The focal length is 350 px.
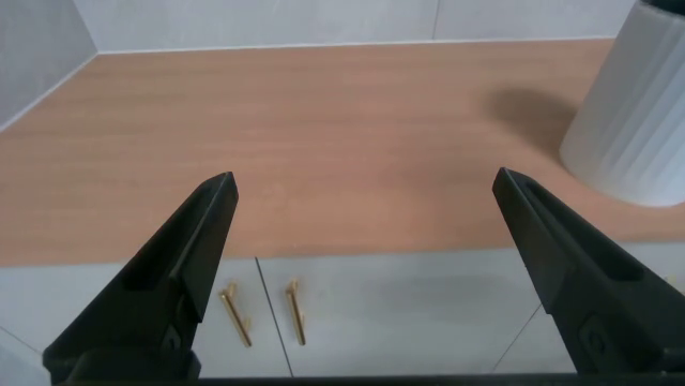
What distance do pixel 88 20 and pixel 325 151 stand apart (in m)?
0.652

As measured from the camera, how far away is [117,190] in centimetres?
42.4

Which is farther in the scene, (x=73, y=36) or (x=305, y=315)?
(x=73, y=36)

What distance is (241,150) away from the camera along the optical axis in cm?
48.2

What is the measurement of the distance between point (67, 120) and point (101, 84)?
0.445ft

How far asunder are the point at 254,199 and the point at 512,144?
0.364m

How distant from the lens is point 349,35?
2.556ft

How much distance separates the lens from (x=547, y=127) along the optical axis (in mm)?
525

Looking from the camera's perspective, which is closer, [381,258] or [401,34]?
[381,258]

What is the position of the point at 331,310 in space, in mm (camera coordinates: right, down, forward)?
(-15, 154, 468)

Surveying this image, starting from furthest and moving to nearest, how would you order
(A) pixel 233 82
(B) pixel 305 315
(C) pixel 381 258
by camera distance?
(A) pixel 233 82 > (B) pixel 305 315 > (C) pixel 381 258

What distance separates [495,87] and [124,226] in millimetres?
619

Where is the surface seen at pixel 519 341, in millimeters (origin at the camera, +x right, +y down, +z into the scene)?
(317, 260, 613)

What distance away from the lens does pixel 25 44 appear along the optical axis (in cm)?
59.8

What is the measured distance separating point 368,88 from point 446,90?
0.139m

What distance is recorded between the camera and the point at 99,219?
1.272 ft

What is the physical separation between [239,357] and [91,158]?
14.97 inches

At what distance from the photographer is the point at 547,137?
0.503m

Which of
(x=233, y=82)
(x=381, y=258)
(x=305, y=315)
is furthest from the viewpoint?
(x=233, y=82)

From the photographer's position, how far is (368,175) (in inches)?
17.32

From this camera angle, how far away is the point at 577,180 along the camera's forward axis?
0.431m

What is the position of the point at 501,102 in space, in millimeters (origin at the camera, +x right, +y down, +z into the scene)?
(269, -158, 585)
